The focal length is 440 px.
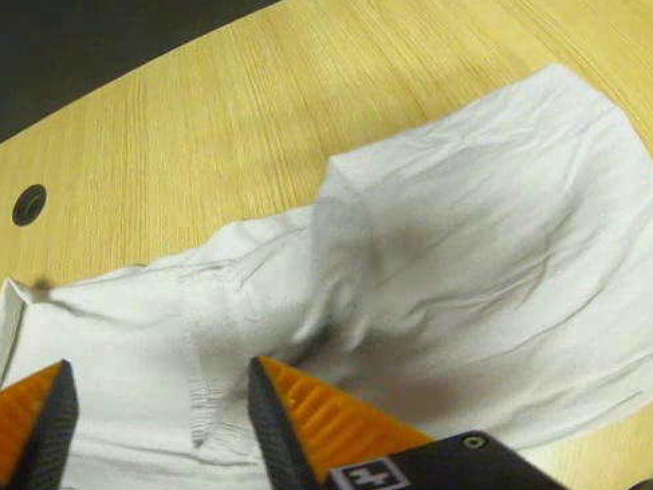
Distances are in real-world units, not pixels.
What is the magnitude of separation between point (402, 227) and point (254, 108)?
188 mm

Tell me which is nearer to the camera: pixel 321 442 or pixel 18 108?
pixel 321 442

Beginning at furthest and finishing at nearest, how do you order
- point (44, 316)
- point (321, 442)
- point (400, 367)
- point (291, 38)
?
point (291, 38), point (44, 316), point (400, 367), point (321, 442)

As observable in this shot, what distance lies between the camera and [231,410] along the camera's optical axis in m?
0.218

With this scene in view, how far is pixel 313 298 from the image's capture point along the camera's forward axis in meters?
0.234

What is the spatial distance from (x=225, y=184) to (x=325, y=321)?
15.8cm

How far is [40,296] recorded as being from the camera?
0.991 ft

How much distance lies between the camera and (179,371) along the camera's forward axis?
0.786 feet

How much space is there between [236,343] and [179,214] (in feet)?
0.475

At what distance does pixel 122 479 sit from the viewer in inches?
8.49

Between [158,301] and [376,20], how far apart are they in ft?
1.060

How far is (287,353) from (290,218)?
9.3cm

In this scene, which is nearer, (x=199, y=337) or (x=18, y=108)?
(x=199, y=337)

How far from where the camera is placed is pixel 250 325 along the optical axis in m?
0.233

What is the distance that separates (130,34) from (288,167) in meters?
0.229

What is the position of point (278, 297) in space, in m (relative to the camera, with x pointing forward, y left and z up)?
(0.236, 0.026, -0.033)

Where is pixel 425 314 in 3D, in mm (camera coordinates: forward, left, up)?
(213, -53, -40)

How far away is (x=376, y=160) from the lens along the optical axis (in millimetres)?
270

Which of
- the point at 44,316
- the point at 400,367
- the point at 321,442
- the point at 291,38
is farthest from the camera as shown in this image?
the point at 291,38

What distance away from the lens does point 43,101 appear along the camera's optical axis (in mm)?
374

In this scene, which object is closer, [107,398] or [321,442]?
[321,442]

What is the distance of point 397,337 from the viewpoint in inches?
8.32

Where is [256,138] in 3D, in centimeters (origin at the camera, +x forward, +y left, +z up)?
(32.9, 5.3, 9.5)
